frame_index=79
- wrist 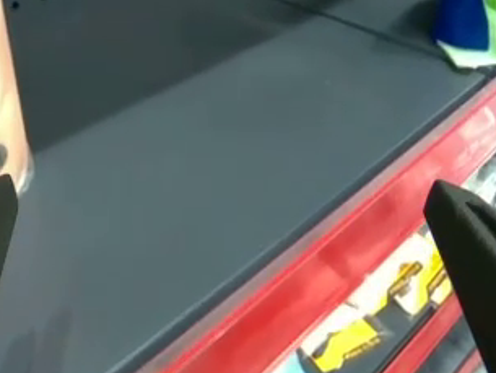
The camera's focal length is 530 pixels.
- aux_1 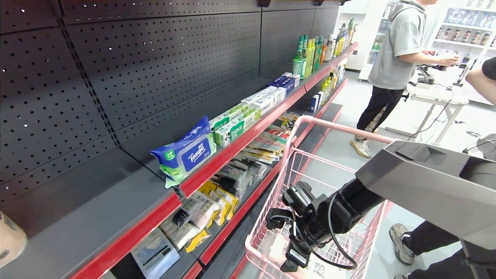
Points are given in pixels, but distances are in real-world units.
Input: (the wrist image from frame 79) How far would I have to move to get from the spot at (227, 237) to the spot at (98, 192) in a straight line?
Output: 6.7 cm.
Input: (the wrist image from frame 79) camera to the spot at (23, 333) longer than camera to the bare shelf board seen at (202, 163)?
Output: No.
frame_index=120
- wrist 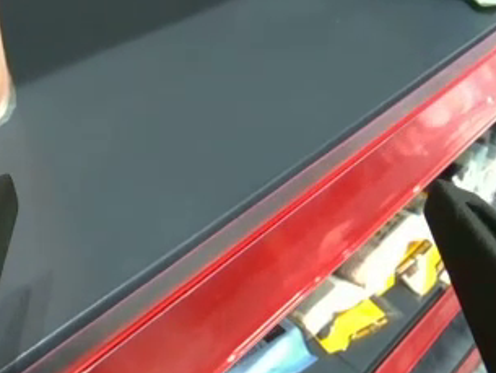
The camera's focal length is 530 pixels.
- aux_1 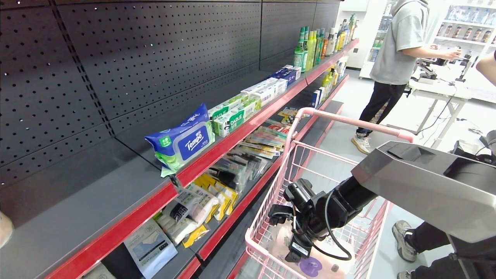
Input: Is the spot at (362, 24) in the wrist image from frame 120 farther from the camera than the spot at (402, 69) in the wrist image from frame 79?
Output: No.
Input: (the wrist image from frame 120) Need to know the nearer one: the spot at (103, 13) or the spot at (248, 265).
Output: The spot at (248, 265).
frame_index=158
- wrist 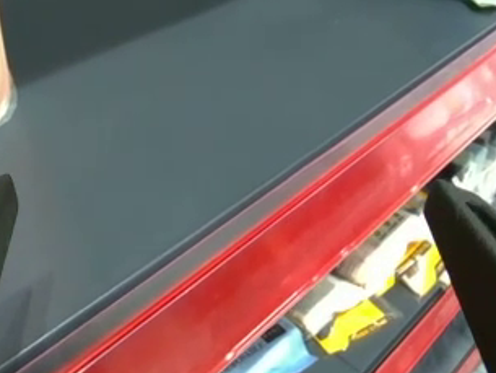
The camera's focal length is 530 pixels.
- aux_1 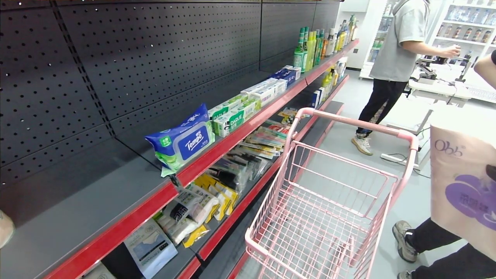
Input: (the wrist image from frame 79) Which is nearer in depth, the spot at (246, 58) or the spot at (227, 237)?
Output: The spot at (227, 237).
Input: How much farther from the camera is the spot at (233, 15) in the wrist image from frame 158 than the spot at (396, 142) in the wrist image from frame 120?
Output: 6.4 cm.
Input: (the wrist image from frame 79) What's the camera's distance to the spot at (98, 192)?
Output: 24.7 cm.
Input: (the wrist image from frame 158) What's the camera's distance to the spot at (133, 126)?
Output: 22.4 cm.
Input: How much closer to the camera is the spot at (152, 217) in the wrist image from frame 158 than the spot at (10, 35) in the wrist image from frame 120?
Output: 9.6 cm.
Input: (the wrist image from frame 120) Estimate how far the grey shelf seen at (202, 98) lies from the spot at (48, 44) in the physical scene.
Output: 9.7 cm.
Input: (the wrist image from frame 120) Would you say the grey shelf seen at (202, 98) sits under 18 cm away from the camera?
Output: No.
